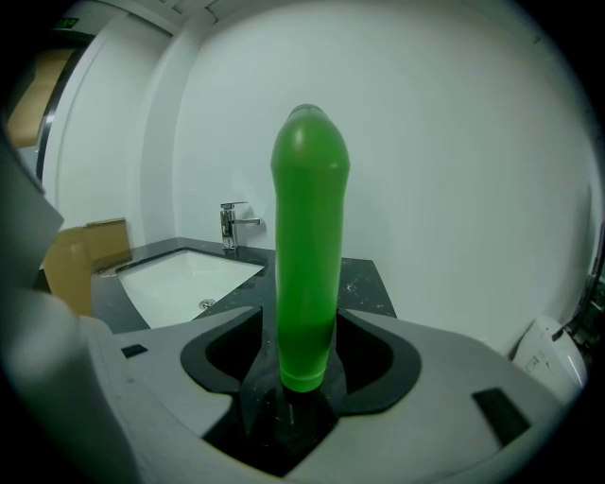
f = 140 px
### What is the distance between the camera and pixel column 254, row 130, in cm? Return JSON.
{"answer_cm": 44.4}

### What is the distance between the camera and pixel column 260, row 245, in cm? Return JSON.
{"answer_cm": 54.0}

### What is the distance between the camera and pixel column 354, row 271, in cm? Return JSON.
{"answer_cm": 34.4}

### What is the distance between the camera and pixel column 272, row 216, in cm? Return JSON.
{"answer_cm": 50.2}

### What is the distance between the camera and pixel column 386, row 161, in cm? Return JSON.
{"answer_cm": 34.9}

